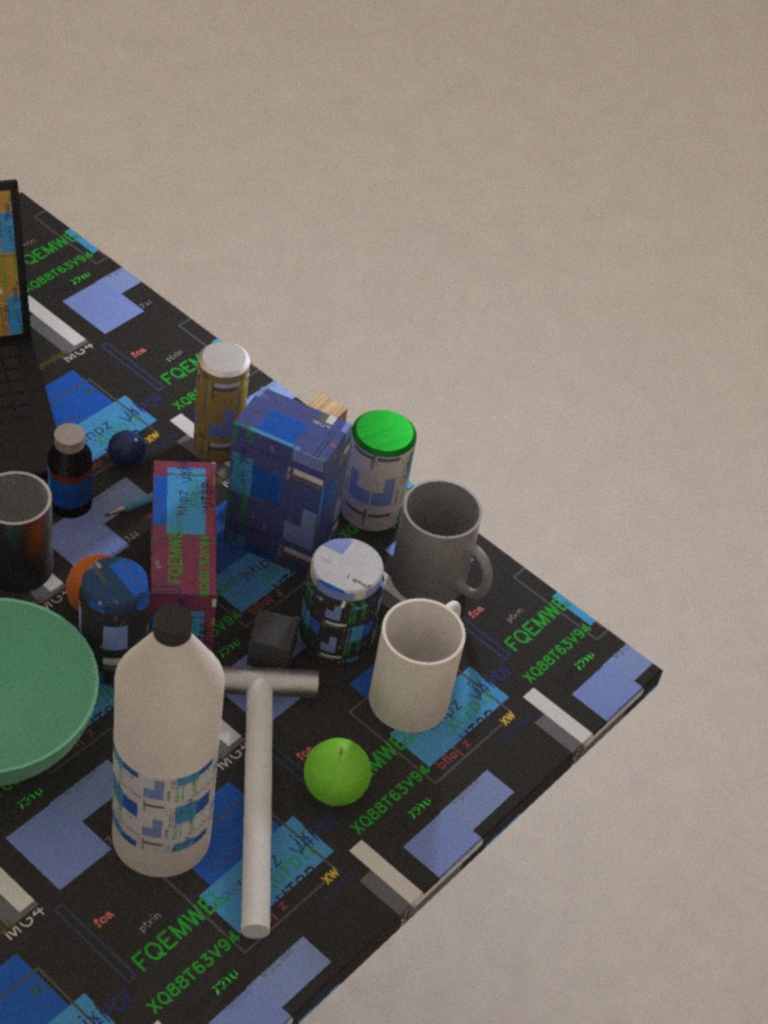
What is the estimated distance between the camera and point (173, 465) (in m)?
1.783

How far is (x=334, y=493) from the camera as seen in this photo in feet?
5.879

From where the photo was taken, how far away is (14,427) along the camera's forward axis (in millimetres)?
1914

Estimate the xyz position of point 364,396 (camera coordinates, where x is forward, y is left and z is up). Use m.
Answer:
(3.075, 0.033, 0.197)

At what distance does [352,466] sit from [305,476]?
0.361 feet

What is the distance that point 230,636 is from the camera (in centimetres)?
177.8

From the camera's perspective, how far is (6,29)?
144.09 inches

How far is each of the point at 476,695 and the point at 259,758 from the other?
0.237 metres

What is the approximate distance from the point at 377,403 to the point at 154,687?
1697 mm

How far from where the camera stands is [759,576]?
2907mm

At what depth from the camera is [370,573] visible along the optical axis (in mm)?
1707

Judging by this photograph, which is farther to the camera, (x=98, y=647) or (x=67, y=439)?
(x=67, y=439)

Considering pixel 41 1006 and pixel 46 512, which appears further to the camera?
pixel 46 512

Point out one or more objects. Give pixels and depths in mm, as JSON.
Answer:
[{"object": "can", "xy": [378, 470], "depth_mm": 1818}]

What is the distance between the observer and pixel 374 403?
3066mm

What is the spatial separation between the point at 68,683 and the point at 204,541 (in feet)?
0.605

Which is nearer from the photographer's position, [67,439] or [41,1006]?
[41,1006]

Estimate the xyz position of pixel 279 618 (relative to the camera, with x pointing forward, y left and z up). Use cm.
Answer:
(174.9, 10.1, -10.3)
